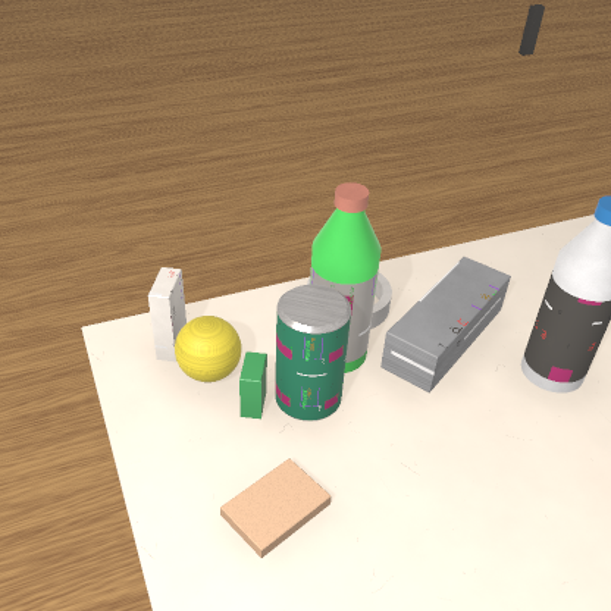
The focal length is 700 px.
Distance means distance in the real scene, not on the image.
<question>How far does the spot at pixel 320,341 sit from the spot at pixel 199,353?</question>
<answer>131 mm.</answer>
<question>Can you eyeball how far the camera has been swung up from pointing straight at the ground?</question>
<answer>50°.</answer>
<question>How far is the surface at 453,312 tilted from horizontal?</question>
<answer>0°.</answer>
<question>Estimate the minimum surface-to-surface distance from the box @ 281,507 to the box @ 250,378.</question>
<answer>61 mm.</answer>
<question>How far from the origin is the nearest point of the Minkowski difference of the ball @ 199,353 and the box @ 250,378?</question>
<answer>12 mm.</answer>
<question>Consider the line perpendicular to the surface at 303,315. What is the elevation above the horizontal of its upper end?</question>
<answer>90°.</answer>
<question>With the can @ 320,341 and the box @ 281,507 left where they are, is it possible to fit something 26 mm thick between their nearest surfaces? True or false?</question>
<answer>True.</answer>
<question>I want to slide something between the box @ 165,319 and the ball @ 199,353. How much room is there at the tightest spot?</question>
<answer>5 mm.</answer>
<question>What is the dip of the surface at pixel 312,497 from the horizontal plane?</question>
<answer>1°.</answer>
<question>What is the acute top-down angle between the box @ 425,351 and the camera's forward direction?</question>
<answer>35°.</answer>
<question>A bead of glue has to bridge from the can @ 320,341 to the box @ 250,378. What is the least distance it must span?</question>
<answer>9 mm.</answer>
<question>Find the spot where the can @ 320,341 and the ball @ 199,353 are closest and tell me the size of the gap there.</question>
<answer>40 mm.</answer>
